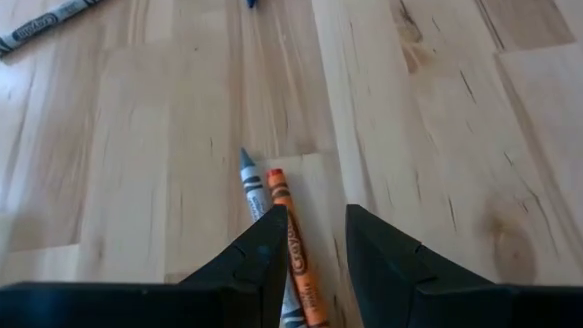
camera proximity the orange crayon seen at (x=295, y=252) vs pixel (x=373, y=259)	Pixel (x=373, y=259)
straight-line distance the orange crayon seen at (x=295, y=252) to pixel (x=123, y=216)	88 mm
camera-to-grey crayon seen at (x=253, y=186) distance	153 mm
further back: pixel (x=292, y=152) or pixel (x=405, y=258)	Pixel (x=292, y=152)
measured distance pixel (x=127, y=10) to the grey crayon seen at (x=253, y=186)	153 mm
sensor-to-pixel (x=280, y=10) distance	196 mm
farther object (pixel (x=123, y=216) | pixel (x=127, y=10))	Pixel (x=127, y=10)
